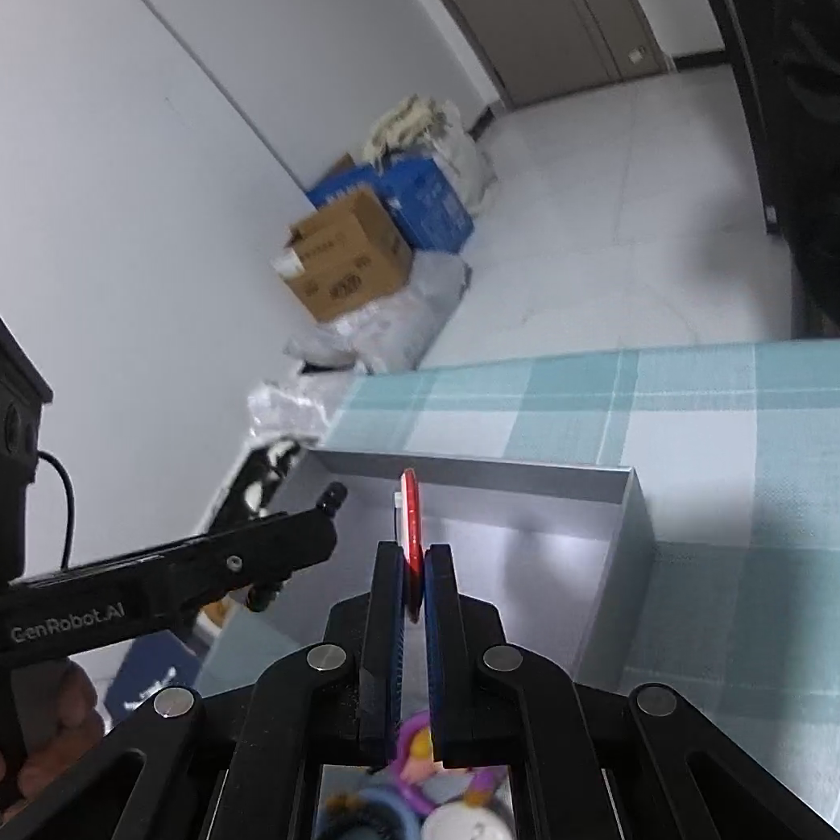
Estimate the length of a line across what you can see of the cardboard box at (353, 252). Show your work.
True size ≈ 29.0 cm
Opposite edges: (292, 290), (395, 226)
Apparent size = √((395 - 292)² + (290 - 226)²) = 121 px
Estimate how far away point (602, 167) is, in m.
1.291
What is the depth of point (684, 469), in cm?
21.2
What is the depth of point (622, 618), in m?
0.160
